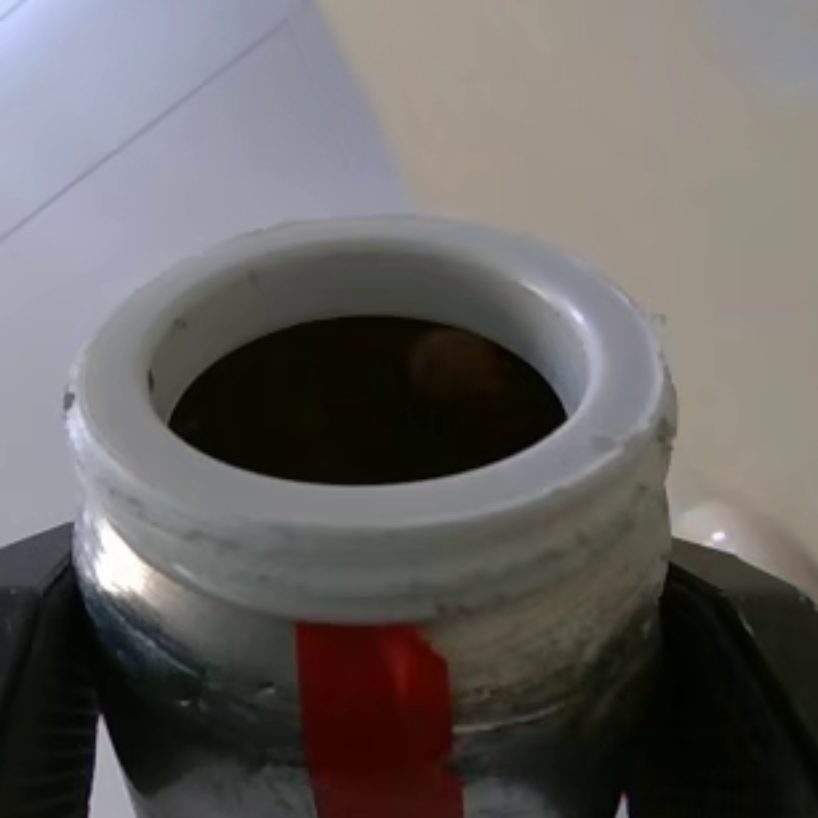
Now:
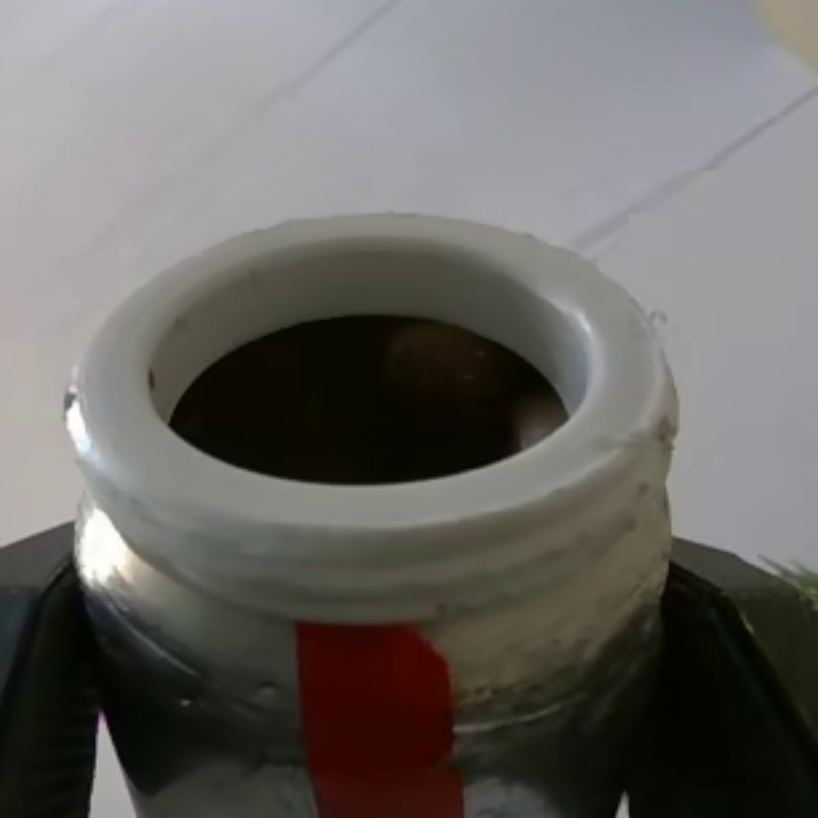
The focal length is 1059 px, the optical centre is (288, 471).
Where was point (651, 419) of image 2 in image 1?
on the gripper
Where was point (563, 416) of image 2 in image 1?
on the gripper
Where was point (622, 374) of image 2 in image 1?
on the gripper
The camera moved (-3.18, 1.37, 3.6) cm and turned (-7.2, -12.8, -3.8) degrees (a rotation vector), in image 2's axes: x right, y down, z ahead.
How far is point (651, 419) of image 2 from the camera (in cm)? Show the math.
Same point in image 1: it moves with the camera, so can't triangulate
Estimated depth ≈ 6.5 cm
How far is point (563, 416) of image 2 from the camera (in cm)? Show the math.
Same point in image 1: it moves with the camera, so can't triangulate
Estimated depth ≈ 7.8 cm
